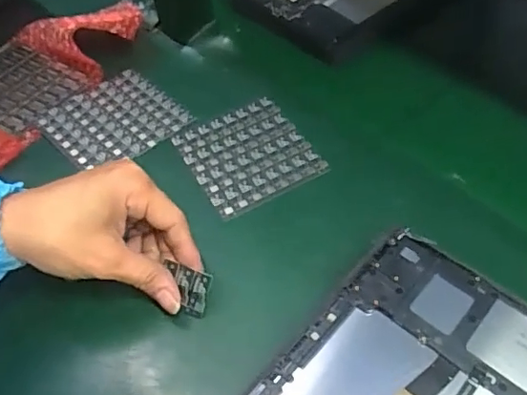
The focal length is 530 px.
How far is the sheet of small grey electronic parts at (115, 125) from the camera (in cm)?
46.0
